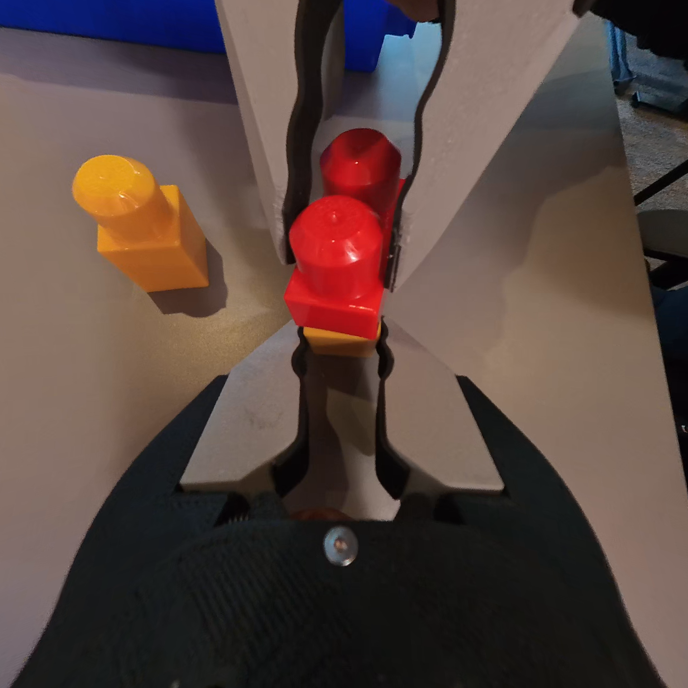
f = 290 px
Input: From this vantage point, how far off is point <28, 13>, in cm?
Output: Looks like 17.4 centimeters.
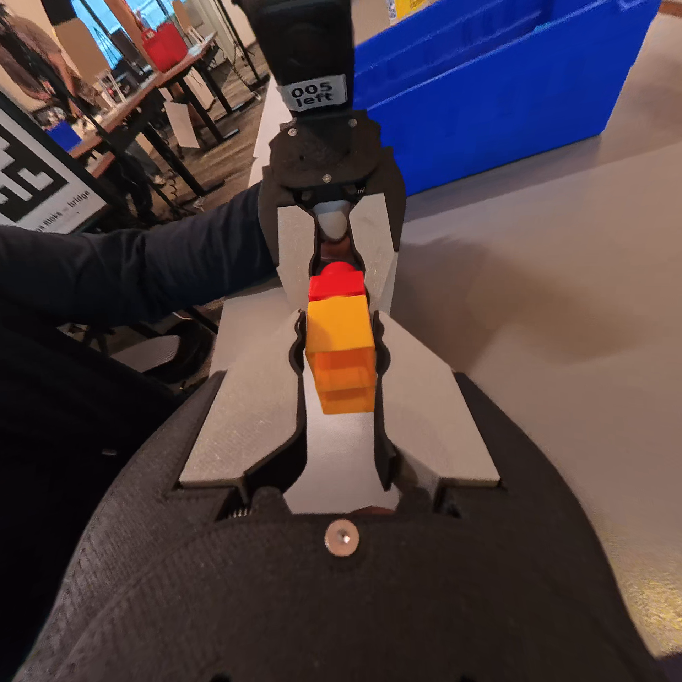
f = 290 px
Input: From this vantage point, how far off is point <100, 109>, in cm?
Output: Looks like 188.0 centimeters.
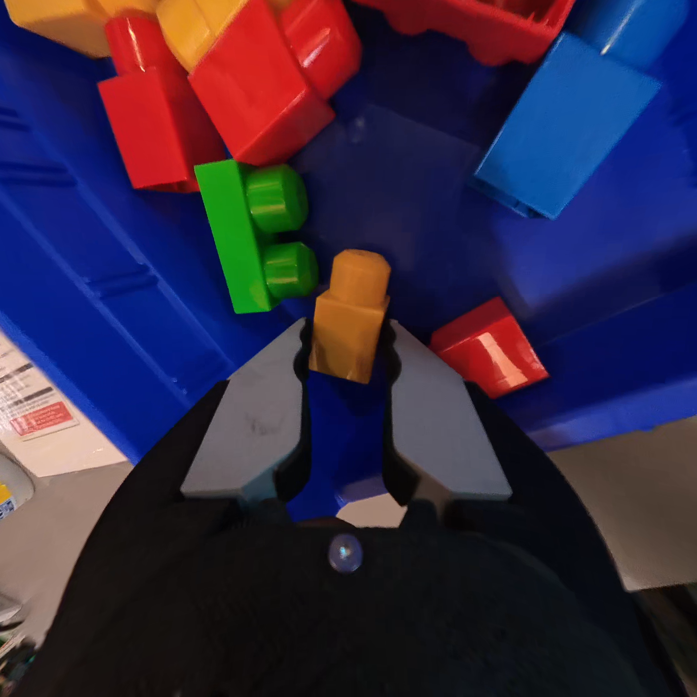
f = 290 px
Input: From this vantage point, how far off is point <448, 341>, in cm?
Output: Looks like 13.1 centimeters.
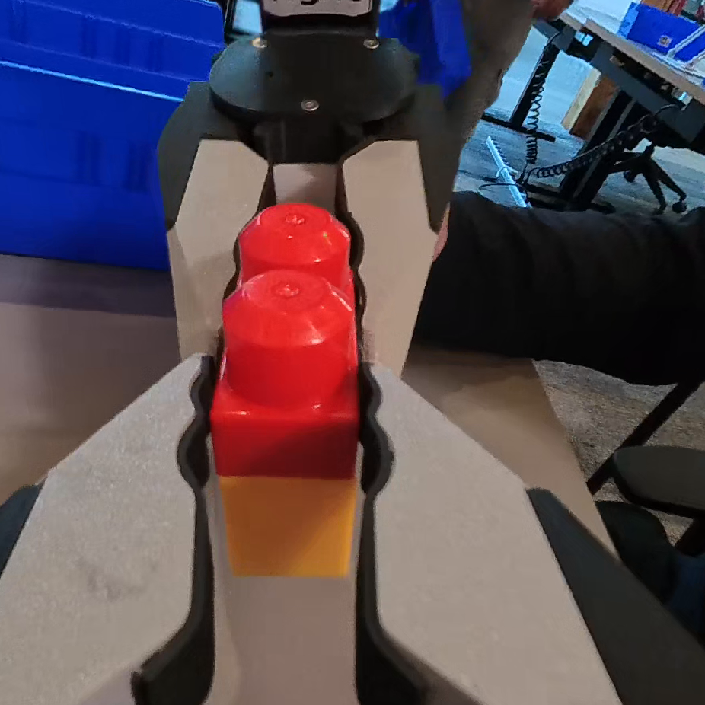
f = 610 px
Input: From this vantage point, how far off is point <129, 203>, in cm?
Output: Looks like 32.5 centimeters.
